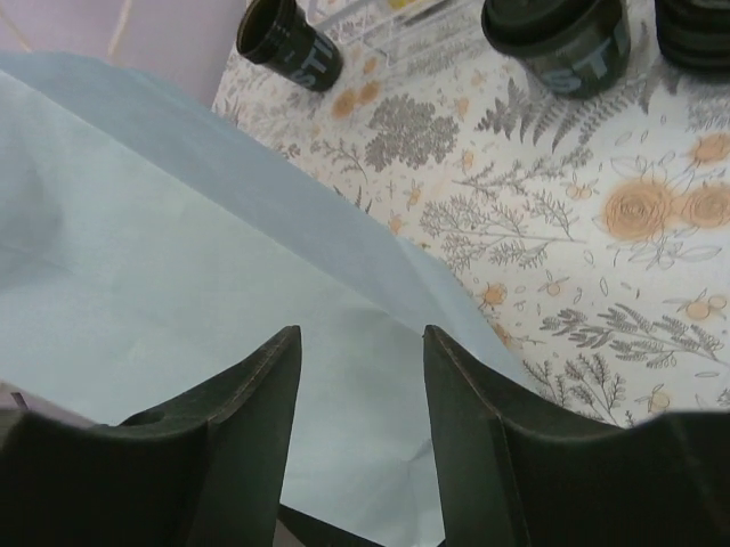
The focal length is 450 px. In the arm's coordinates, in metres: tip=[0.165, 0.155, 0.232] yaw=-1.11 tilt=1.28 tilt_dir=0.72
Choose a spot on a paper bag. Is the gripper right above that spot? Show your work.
Paper bag: pixel (163, 242)
Where the gripper would land: (578, 380)
Offset right in the picture: about -0.065 m
Offset up in the picture: about 0.039 m
Picture right, in the arm's axes = (cos(yaw), sin(yaw)) = (cos(-1.11), sin(-1.11)) = (0.445, -0.896)
Picture up, in the arm's axes = (-sin(yaw), cos(yaw)) = (0.896, 0.445)
Move = offset right * picture right + offset up * picture up = -0.065 * (0.445, -0.896) + 0.039 * (0.896, 0.445) = (0.006, 0.076) m
Target = tip + move = (0.165, 0.155) + (0.006, 0.076) = (0.171, 0.231) m
Distance to move = sqrt(0.006^2 + 0.076^2) = 0.076 m
Lined up (within 0.02 m)? 0.076 >= 0.02, so no
